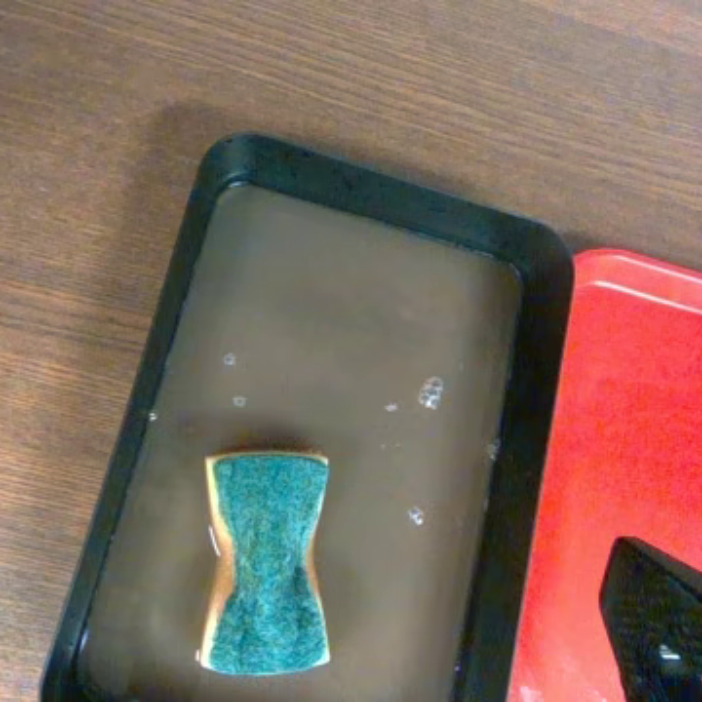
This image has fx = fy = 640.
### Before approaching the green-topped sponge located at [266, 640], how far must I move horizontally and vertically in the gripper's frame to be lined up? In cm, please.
left 1.4 centimeters / down 15.3 centimeters

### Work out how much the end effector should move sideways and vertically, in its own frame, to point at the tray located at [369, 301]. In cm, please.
right 3.6 centimeters / down 4.9 centimeters

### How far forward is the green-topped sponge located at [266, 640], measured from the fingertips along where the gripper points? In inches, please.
approx. 4.5 inches

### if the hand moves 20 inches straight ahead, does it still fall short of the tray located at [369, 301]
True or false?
false

